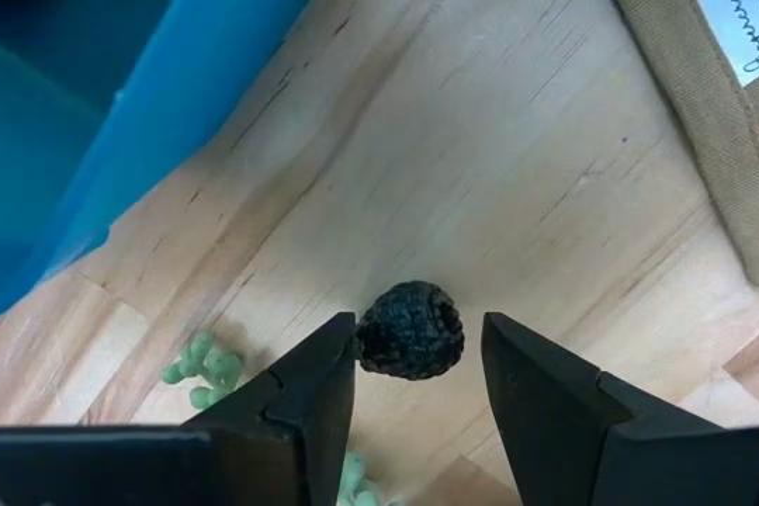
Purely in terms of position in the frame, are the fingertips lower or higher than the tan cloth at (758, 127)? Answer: In the frame, the fingertips appear lower than the tan cloth at (758, 127).
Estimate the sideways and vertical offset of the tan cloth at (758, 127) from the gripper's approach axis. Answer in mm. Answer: Shift 78 millimetres right and 48 millimetres up.
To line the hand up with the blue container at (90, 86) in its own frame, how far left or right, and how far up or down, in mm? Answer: It's 75 millimetres left and 57 millimetres up.
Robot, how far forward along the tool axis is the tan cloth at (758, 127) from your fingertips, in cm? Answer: Roughly 1.4 centimetres.
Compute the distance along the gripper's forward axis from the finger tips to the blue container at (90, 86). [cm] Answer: Roughly 0.9 centimetres ahead of the tips.
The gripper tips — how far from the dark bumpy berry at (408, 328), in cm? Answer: About 0.7 centimetres.
